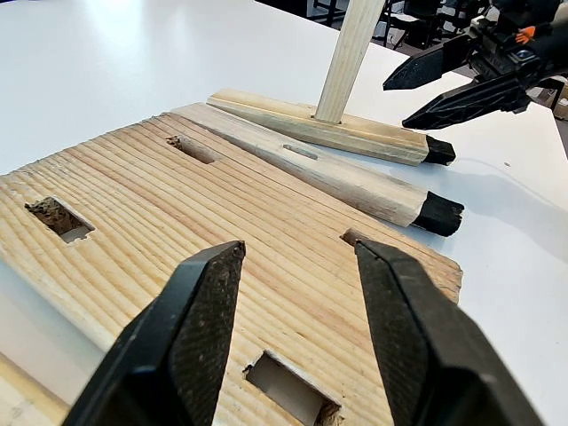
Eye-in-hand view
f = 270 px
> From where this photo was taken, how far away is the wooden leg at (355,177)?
8.2 inches
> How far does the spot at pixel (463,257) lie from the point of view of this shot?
7.8 inches
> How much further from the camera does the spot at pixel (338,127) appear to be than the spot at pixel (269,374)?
5.8 inches
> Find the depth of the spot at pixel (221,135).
8.6 inches
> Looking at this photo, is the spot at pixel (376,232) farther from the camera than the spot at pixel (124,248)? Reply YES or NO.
YES
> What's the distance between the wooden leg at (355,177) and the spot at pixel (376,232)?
2.3 inches
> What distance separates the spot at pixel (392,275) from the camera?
2.7 inches
